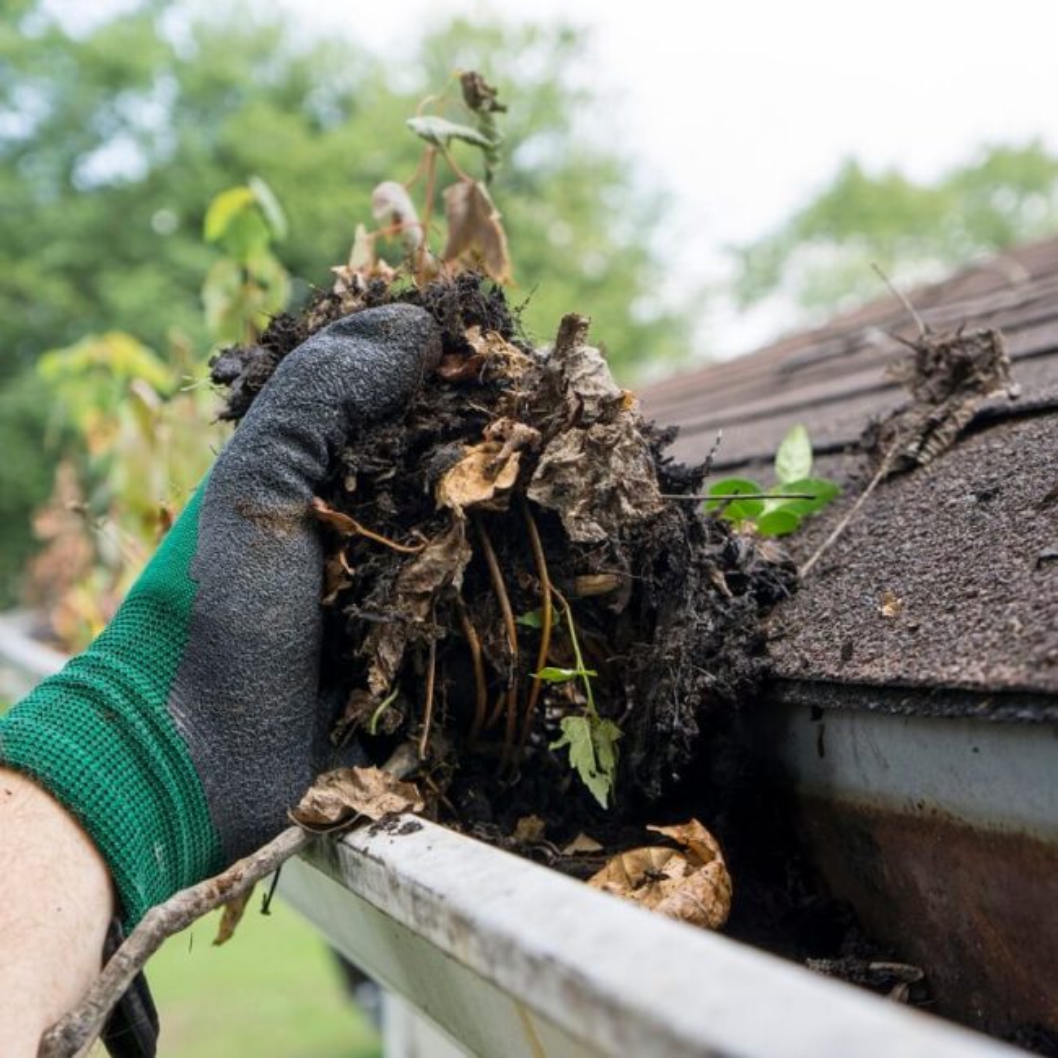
What distance separates the green sprout near (785, 485) from the camera? I need it in centimeters. A rough figure will do. Return JSON.
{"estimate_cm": 52}
camera to the dirt clump near (526, 577) distance pls
I need it in centimeters. A rough figure will do. Return JSON.
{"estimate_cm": 43}
How far is it from the twig near (155, 935) over to the green sprout near (785, 485)? I need it in centimeters. A rough figure will do. Return JSON.
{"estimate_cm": 25}
